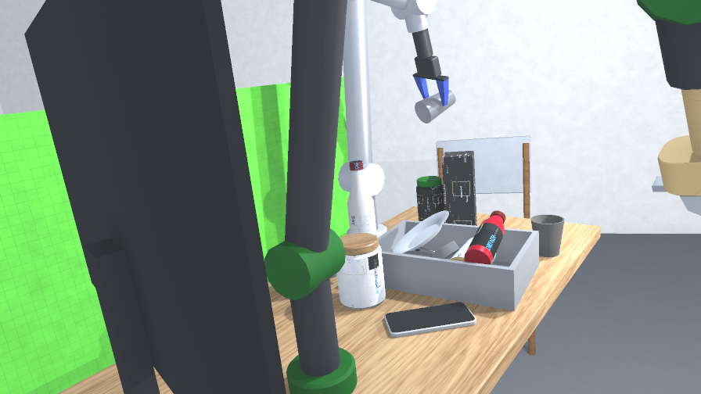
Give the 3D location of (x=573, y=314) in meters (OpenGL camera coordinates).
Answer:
(1.049, -0.553, -2.179)

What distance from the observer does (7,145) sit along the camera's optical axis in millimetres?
775

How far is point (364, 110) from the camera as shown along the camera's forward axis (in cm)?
108.9

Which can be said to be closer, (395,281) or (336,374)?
(336,374)

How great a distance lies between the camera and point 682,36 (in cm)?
28.2

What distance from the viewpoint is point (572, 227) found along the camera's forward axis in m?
1.135

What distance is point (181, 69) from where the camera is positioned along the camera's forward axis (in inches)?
8.75

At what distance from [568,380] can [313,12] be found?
1773mm

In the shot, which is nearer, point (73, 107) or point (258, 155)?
point (73, 107)

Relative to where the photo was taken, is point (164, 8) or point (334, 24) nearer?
point (164, 8)

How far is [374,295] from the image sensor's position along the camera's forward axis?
84.4 cm

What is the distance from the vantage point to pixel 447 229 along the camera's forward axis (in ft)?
3.367

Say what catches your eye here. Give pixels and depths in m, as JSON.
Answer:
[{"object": "cup", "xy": [548, 234], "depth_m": 0.960}, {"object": "plate", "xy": [422, 233], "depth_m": 0.984}, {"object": "box", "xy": [459, 187], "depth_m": 1.088}]

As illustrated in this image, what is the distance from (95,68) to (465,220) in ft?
2.943

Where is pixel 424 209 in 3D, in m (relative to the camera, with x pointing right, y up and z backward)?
(0.182, -0.032, -1.141)

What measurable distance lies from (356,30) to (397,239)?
0.481 metres

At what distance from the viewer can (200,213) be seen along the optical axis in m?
0.250

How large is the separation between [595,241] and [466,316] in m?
0.511
